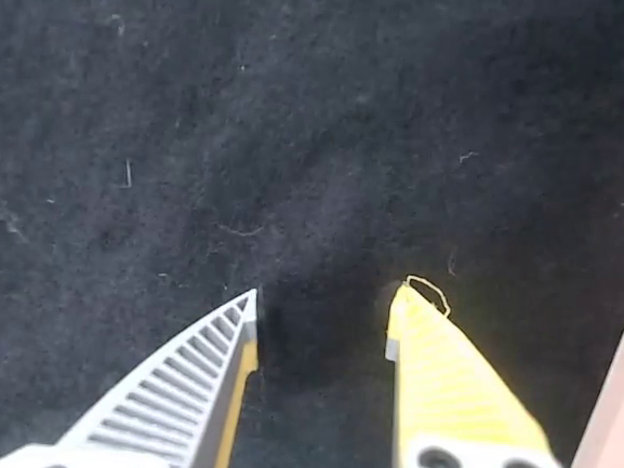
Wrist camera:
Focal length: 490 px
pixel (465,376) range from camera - 3.7 in
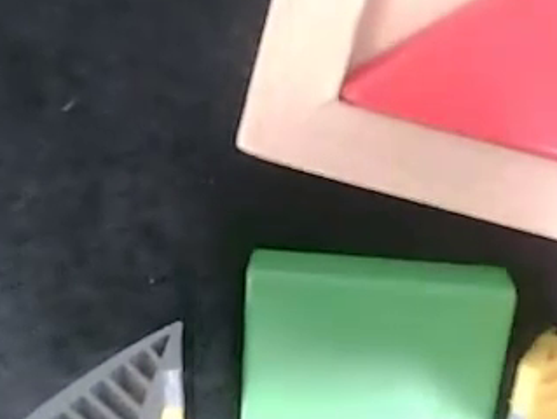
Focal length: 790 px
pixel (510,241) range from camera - 4.1 in
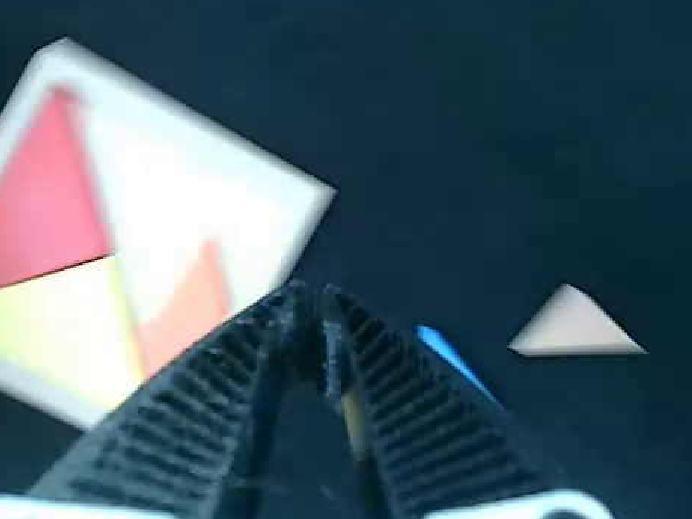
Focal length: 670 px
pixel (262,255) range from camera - 10.5 in
